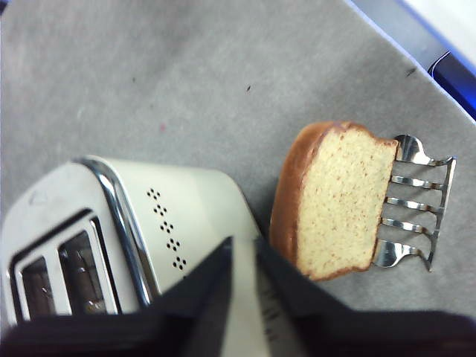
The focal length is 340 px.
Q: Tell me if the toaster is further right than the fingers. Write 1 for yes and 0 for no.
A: 0
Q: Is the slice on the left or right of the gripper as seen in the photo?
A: right
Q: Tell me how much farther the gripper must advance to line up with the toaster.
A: about 3.1 inches
